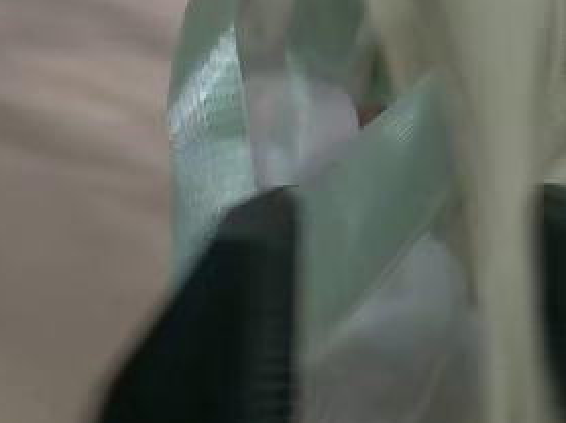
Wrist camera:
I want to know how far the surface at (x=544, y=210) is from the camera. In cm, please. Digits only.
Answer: 9.2
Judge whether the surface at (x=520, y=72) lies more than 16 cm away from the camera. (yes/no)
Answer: no
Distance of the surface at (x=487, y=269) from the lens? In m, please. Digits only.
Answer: 0.091
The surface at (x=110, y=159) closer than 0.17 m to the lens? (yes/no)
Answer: no
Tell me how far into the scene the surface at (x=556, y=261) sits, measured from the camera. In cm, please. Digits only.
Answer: 8.7
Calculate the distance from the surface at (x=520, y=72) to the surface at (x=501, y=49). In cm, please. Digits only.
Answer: 0.4
